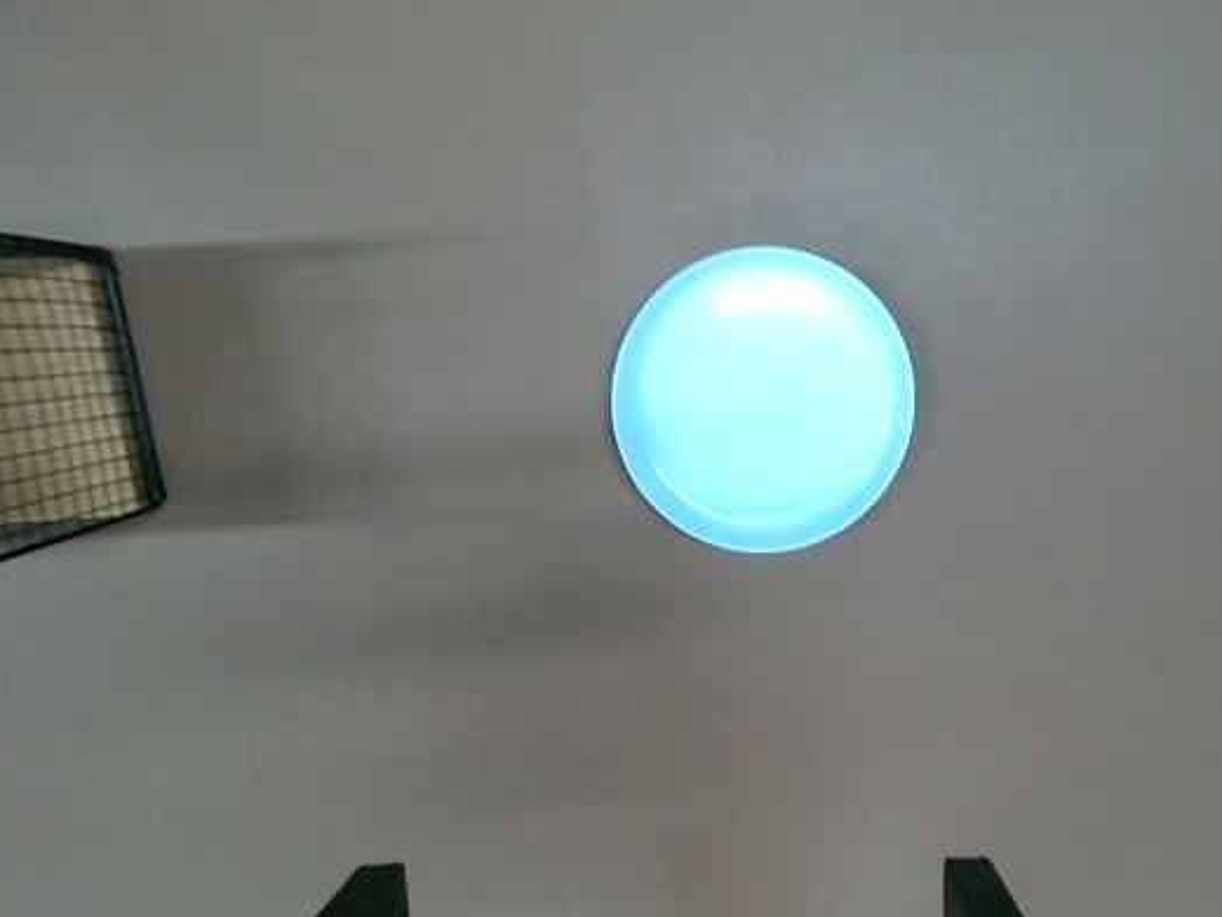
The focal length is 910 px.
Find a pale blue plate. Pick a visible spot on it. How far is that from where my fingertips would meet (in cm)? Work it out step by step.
Where the fingertips would meet: pixel (676, 878), depth ≈ 16.4 cm
Pale blue plate: pixel (764, 372), depth ≈ 56.8 cm
Forward = object depth - fingertip depth = 56.8 - 16.4 = 40.4 cm
Right of the fingertips ≈ 2.8 cm
Down from the fingertips ≈ -16.8 cm
Total distance = √(forward² + right² + down²) = √(40.4² + 2.8² + (-16.8)²) = 43.8 cm
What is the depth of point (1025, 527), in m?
0.596
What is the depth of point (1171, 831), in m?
0.653
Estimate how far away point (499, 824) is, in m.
0.643
